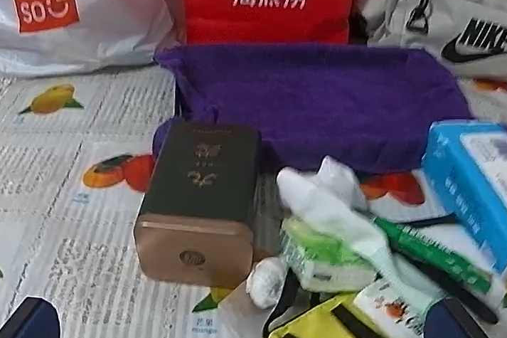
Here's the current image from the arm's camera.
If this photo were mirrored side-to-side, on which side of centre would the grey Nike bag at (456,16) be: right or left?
left
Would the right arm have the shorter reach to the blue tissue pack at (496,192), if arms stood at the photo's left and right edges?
yes
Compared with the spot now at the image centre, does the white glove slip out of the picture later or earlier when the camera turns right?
later
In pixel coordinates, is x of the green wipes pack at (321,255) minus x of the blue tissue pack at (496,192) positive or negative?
negative
